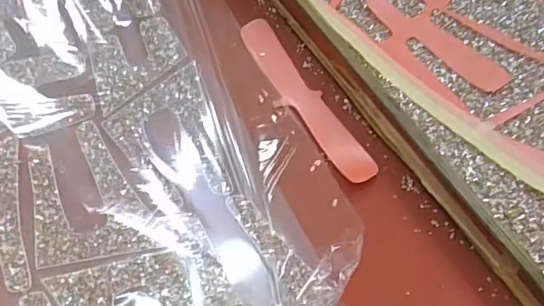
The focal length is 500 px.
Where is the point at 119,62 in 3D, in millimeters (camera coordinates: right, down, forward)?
(-167, -99, 552)

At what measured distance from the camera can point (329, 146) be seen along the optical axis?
1.646ft

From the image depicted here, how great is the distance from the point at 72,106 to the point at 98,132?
0.149 ft

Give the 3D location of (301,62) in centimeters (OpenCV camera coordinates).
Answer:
(3.2, -10.0, 55.6)

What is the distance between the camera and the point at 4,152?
497 mm

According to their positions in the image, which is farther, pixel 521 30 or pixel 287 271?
pixel 521 30

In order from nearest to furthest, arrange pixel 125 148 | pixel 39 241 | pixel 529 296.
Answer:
1. pixel 529 296
2. pixel 39 241
3. pixel 125 148

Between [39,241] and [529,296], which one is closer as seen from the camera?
[529,296]

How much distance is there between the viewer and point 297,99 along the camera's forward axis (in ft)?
1.742

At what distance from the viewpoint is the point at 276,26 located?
0.578 metres

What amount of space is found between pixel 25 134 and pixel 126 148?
103mm

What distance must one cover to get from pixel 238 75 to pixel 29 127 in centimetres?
22.0

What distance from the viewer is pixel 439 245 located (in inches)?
18.16

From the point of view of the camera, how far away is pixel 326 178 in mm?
489

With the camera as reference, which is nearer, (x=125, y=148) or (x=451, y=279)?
(x=451, y=279)

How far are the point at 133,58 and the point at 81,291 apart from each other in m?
0.255

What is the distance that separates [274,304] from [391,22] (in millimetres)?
344

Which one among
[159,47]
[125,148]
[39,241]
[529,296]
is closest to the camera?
[529,296]

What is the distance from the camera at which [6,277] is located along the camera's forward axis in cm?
44.0

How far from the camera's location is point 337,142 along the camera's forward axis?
0.503 m

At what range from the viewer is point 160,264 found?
17.60 inches

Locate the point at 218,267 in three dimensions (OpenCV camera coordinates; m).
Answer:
(-0.047, 0.102, 0.446)

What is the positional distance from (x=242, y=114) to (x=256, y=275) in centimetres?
16.8
